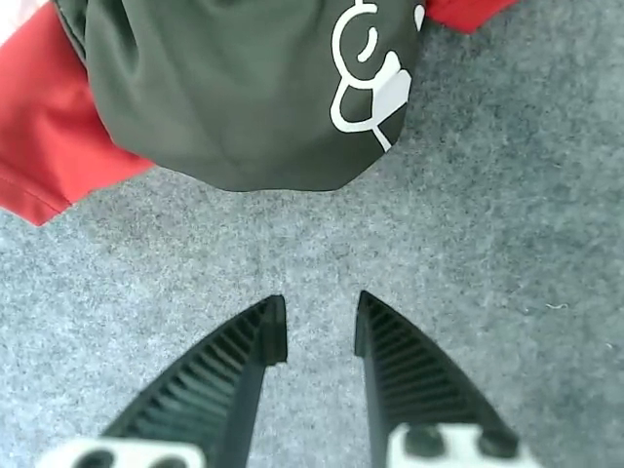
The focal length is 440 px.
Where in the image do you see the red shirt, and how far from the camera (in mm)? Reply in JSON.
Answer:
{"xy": [49, 146], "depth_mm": 180}

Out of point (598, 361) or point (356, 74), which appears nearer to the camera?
point (356, 74)

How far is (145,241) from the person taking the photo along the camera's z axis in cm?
22.7

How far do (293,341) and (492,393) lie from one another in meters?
0.105

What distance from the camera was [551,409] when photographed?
224 millimetres

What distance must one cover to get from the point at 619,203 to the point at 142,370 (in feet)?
0.832

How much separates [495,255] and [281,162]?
116 millimetres

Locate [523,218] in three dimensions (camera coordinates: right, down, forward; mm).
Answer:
(102, -8, 211)

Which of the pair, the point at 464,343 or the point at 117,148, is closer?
the point at 117,148

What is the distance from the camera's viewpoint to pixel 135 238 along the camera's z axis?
0.228 metres

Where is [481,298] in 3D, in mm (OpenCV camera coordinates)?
(84, 32, 218)

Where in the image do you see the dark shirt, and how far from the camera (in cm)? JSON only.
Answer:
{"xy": [244, 88], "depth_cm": 15.5}

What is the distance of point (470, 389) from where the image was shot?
9.1cm

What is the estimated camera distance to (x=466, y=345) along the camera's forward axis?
0.730 ft

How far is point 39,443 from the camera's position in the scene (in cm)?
25.0

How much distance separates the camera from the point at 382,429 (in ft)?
0.270

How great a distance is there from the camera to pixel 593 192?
0.207 m

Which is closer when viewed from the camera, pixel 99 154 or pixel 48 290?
pixel 99 154

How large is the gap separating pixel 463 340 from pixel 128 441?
0.183 metres
